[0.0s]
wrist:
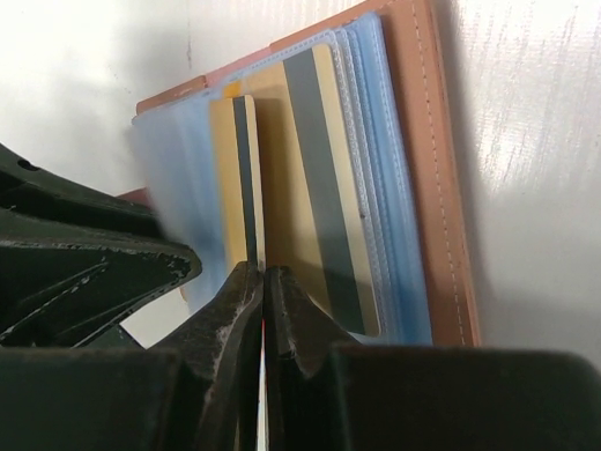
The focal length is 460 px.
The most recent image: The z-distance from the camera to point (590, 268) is 105 mm.
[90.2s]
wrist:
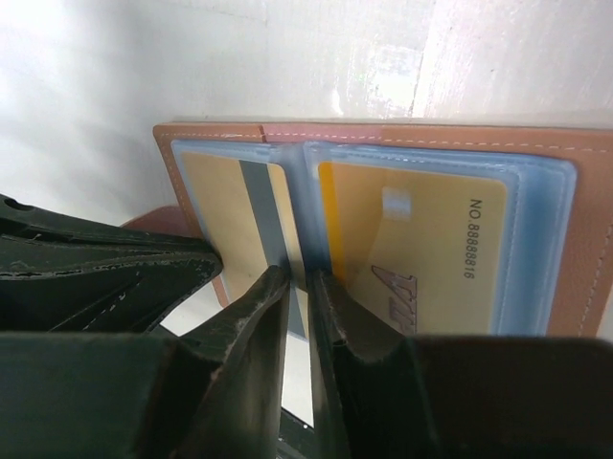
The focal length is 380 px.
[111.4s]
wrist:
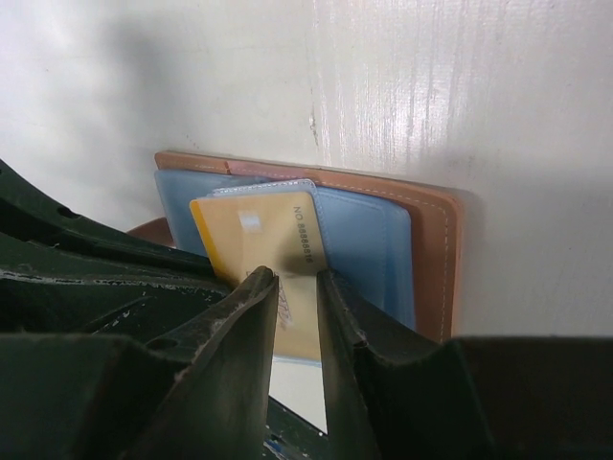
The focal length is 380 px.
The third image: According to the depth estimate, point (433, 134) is 105 mm from the camera.
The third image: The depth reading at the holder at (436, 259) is 119 mm.
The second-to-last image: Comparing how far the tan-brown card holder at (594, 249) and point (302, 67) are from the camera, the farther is point (302, 67).
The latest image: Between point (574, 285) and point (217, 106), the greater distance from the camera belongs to point (217, 106).
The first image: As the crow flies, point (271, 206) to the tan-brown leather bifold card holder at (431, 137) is 61 mm.
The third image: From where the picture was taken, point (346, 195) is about 127 mm away.
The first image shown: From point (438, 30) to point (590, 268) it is 66 mm.
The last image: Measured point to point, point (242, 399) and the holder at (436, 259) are 77 mm apart.
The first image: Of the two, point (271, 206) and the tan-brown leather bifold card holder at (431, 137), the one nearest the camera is the tan-brown leather bifold card holder at (431, 137).
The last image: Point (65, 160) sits 299 mm from the camera.
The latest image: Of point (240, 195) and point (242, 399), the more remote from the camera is point (240, 195).
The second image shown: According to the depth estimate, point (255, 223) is 144 mm from the camera.
